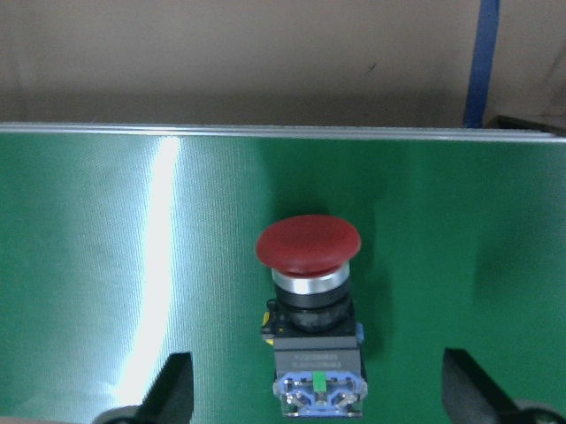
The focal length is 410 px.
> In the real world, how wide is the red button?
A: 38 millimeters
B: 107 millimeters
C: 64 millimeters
A: 38 millimeters
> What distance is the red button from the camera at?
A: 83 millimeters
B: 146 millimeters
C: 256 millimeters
B: 146 millimeters
